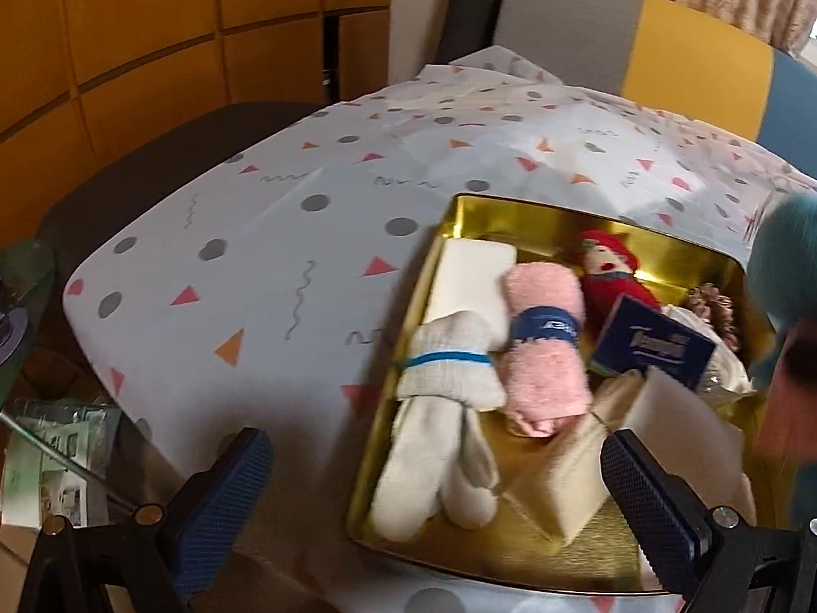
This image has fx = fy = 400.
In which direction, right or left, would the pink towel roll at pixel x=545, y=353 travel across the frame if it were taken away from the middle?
Right.
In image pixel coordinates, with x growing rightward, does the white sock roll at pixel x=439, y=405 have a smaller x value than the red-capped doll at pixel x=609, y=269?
Yes.
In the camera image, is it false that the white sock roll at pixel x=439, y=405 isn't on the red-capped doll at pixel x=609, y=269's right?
No.
